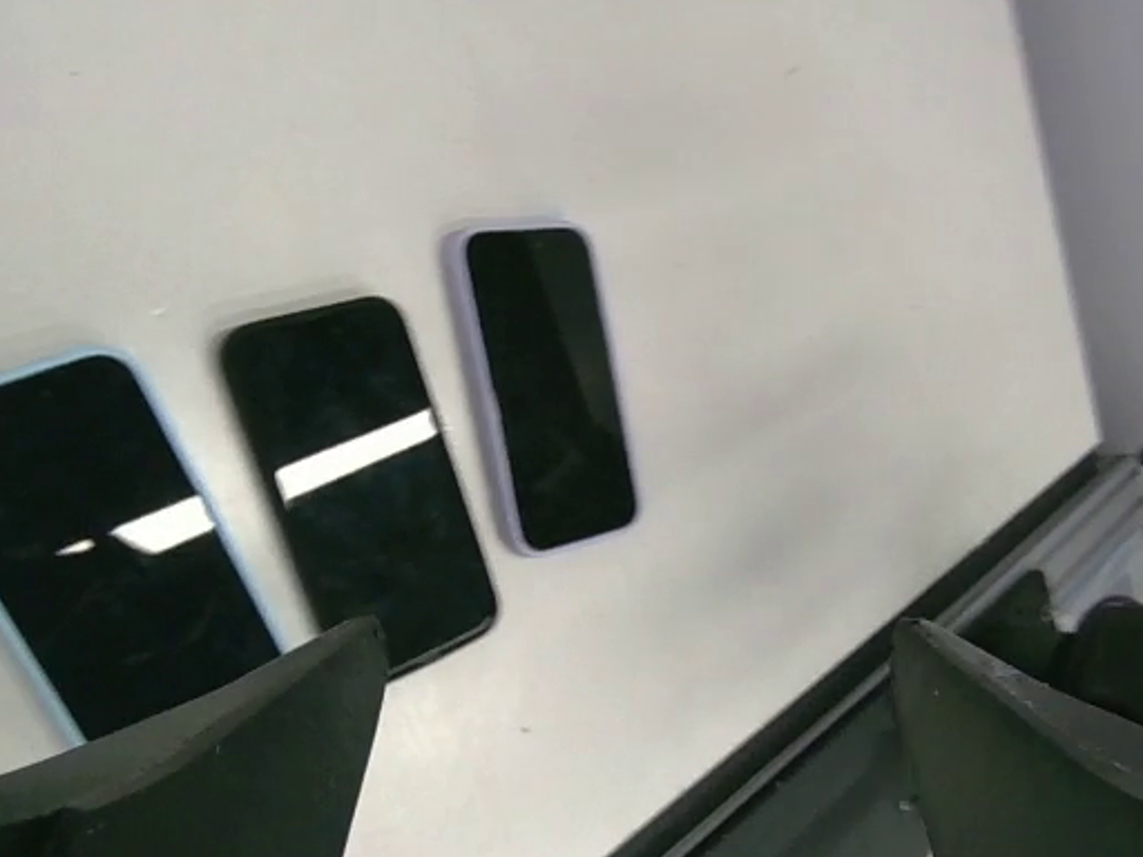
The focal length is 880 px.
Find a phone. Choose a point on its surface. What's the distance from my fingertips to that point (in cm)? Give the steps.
Where the fingertips would meet: pixel (636, 637), depth ≈ 14.9 cm
Phone: pixel (324, 382), depth ≈ 34.0 cm
Forward = object depth − fingertip depth = 34.0 − 14.9 = 19.1 cm
Right of the fingertips ≈ -12.4 cm
Down from the fingertips ≈ -7.7 cm
Distance = √(forward² + right² + down²) = √(19.1² + (-12.4)² + (-7.7)²) = 24.0 cm
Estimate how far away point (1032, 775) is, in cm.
9.7
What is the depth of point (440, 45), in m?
0.379
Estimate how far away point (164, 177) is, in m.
0.314
